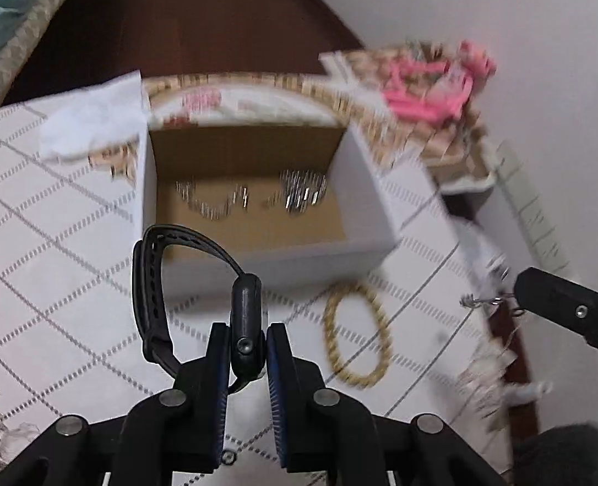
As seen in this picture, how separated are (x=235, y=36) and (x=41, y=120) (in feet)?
3.877

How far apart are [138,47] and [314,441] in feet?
4.734

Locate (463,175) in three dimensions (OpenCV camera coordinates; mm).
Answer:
(424, -169, 780)

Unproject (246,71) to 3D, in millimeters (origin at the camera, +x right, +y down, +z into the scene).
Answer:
(-171, -625, 1111)

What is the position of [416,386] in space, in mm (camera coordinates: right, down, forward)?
(106, 123, 265)

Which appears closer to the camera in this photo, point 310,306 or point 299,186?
point 310,306

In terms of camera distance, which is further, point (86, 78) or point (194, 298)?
point (86, 78)

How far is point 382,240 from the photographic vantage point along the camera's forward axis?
0.775 ft

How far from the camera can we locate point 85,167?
0.924 feet

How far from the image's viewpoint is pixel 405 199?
0.358 metres

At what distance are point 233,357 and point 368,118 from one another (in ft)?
1.241

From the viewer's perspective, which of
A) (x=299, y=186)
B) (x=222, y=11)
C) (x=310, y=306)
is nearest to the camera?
(x=310, y=306)

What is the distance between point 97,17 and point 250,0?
799 millimetres

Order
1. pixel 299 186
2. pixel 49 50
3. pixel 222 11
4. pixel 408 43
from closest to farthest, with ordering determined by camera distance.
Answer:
1. pixel 299 186
2. pixel 408 43
3. pixel 49 50
4. pixel 222 11

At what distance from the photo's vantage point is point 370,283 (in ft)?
0.983

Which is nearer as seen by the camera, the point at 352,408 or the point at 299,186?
the point at 352,408

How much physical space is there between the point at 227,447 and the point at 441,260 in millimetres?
266

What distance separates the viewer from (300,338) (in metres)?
0.261

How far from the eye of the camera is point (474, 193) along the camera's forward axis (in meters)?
0.898

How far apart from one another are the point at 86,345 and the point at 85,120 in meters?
0.243

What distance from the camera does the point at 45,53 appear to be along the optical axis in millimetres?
961

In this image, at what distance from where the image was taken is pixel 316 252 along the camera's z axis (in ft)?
0.721

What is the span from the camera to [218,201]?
0.296m
